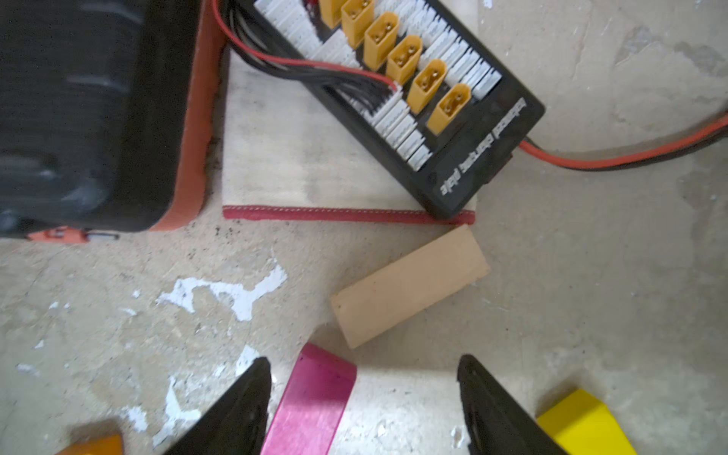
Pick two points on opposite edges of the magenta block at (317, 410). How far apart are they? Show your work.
Physical span ≈ 2.9 cm
Edge pixels: (282, 396), (340, 420)
Span in the image = sqrt((340 - 282)^2 + (420 - 396)^2) = 63 px
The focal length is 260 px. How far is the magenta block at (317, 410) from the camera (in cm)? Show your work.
Distance = focal length * physical span / span in the image = 260 * 2.9 / 63 = 12.0 cm
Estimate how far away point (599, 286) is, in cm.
13.3
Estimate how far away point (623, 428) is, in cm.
12.6
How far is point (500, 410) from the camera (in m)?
0.069
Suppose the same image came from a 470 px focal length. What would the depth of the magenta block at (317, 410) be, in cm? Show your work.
Distance = focal length * physical span / span in the image = 470 * 2.9 / 63 = 21.6 cm
